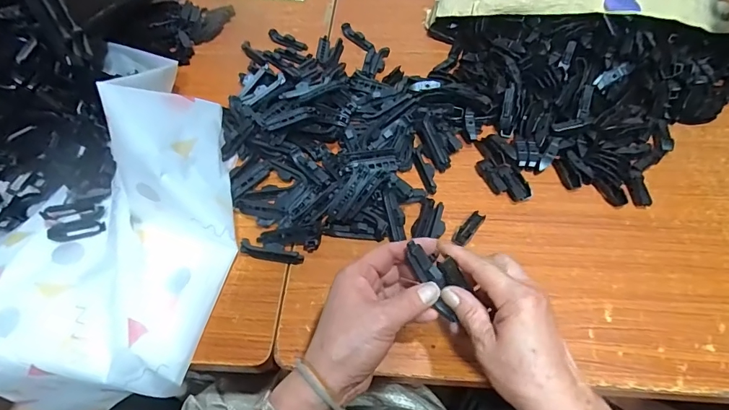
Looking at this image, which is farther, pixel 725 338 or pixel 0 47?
pixel 0 47

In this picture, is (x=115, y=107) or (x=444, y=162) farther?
(x=444, y=162)

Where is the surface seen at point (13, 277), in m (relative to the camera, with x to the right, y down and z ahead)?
(-0.383, 0.079, 0.445)

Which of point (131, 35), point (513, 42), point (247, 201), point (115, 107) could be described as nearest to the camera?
point (115, 107)

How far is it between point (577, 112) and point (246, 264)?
18.24 inches

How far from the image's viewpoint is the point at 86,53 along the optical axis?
0.594 meters

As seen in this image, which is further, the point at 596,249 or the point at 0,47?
the point at 0,47

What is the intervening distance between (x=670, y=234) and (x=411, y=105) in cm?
34.1

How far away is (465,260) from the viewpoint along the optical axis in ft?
1.093

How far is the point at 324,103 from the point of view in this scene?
1.892 ft

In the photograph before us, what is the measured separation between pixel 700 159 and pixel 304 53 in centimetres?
57.4

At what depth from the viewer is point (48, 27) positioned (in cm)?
53.3

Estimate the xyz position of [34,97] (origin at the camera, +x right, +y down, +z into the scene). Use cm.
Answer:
(-44.5, -14.5, 55.0)

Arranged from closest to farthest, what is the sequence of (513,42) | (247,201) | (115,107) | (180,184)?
(115,107) → (180,184) → (247,201) → (513,42)

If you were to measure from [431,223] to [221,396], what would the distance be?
346 mm

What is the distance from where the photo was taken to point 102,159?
519mm

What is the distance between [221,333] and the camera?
422mm

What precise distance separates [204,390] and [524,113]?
1.823ft

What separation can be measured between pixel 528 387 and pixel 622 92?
1.448 feet

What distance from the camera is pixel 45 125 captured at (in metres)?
0.557

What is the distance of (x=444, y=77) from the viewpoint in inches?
24.08

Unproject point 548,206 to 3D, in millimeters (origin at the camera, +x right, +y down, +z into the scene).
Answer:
(219, 1, 488)

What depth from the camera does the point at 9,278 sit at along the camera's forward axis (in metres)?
0.444
